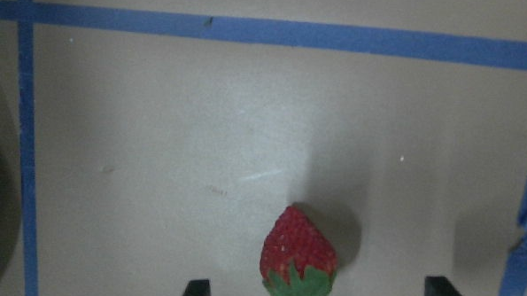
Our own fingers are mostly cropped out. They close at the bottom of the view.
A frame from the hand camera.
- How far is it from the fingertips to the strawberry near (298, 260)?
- I estimate 17mm.
